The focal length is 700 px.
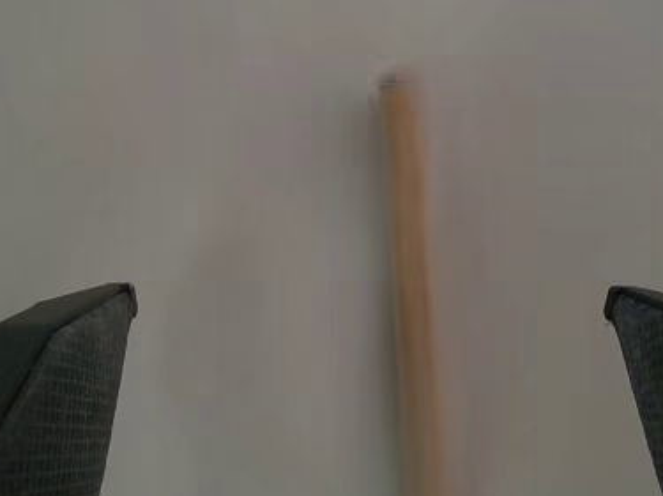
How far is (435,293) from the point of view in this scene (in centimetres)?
14.0

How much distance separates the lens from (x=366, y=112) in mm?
144

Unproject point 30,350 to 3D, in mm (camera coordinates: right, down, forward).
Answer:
(-30, 10, 69)

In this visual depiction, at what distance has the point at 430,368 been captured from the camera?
0.452 feet

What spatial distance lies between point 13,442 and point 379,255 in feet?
0.290

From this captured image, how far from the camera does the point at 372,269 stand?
0.458ft

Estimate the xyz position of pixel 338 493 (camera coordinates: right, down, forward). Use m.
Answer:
(0.001, 0.047, 0.132)

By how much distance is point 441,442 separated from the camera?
136 millimetres

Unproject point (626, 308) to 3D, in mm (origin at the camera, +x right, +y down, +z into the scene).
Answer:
(41, 8, 99)

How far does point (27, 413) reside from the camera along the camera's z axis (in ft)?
0.212

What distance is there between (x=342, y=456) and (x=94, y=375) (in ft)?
0.210

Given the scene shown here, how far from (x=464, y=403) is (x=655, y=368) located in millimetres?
52

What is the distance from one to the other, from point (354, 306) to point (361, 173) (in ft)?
0.088

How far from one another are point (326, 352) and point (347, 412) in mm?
12

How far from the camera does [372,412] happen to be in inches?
5.34

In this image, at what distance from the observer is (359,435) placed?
0.135m

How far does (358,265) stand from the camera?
0.139 meters
